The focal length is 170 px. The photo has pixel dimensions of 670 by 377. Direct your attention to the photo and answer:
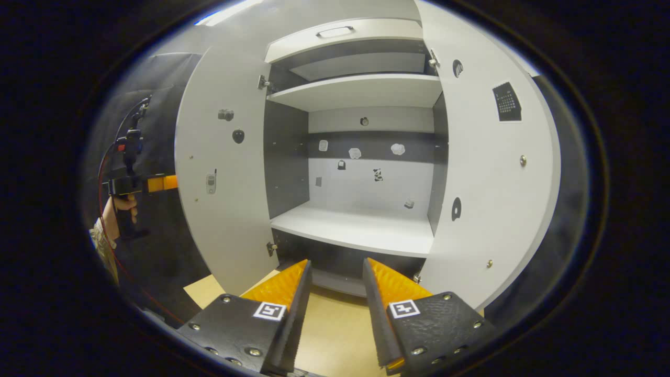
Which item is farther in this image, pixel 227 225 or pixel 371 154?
pixel 371 154

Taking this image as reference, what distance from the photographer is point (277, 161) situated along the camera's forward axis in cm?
46.8

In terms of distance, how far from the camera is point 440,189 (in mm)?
367

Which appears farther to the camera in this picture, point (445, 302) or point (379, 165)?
point (379, 165)

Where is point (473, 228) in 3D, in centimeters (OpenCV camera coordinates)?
(17.8, 5.1, 15.8)

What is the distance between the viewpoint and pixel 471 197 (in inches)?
6.99

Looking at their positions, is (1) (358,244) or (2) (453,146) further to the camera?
(1) (358,244)

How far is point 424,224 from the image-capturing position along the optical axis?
0.467 m

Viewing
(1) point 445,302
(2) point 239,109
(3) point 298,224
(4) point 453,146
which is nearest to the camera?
(1) point 445,302

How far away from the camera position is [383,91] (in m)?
0.328

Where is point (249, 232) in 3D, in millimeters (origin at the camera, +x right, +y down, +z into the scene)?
(-232, 121, 396)

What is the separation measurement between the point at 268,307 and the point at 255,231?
0.404m

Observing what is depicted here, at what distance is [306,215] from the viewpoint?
1.782 feet

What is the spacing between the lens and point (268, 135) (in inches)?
16.23

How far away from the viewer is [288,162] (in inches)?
20.11

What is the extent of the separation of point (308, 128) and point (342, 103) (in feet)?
0.557

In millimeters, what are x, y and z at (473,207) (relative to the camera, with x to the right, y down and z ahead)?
(183, 21, 167)

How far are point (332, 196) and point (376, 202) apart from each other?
163mm

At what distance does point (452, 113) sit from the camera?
0.211 metres

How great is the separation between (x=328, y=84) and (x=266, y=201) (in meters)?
0.382

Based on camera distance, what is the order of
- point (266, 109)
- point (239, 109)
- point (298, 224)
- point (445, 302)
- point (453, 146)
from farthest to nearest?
point (298, 224) → point (266, 109) → point (239, 109) → point (453, 146) → point (445, 302)

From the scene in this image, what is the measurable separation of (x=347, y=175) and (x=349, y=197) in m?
0.088

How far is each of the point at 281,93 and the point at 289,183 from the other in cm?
32.0
